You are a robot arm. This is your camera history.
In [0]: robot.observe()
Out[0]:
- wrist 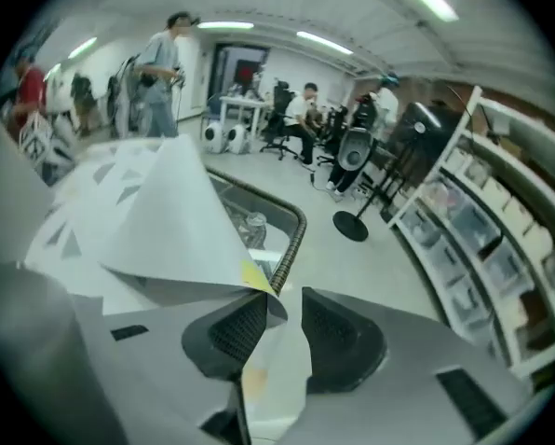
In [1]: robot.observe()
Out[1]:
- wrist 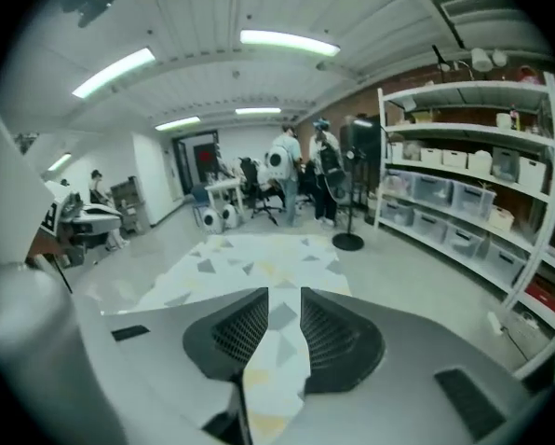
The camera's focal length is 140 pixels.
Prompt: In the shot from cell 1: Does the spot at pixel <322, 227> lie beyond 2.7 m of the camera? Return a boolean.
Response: False

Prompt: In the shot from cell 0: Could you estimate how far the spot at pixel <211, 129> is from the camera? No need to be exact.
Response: About 1.6 m from the camera.

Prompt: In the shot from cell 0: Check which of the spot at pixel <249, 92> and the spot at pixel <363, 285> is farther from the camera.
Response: the spot at pixel <249, 92>

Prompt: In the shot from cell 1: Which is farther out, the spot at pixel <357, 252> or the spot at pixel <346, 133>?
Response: The spot at pixel <346, 133> sits farther back.

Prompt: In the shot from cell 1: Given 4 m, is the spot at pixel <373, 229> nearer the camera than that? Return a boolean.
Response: True

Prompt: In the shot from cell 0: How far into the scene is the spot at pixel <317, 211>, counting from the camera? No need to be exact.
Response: Depth: 1.4 m.

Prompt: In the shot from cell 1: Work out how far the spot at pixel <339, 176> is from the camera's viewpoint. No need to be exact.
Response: 1.7 m from the camera.

